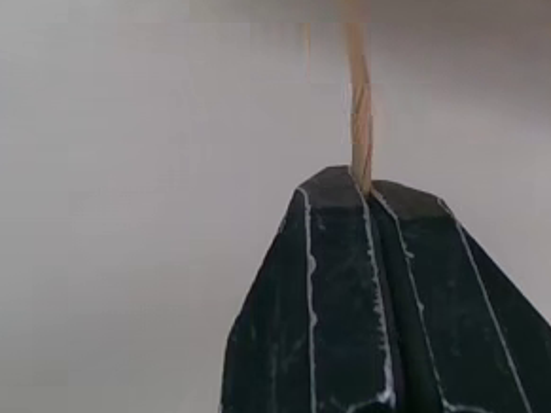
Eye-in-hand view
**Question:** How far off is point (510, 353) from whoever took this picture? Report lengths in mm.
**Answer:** The camera is 65 millimetres from point (510, 353).

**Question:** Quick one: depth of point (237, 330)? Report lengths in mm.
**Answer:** 71 millimetres from the camera.

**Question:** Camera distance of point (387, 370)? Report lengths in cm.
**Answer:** Approximately 6.2 centimetres.

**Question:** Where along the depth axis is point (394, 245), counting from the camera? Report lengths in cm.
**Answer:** It's 7.4 centimetres away.

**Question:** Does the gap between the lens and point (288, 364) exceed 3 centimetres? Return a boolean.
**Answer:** true

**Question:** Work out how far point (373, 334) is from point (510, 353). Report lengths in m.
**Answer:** It comes to 0.012 metres.

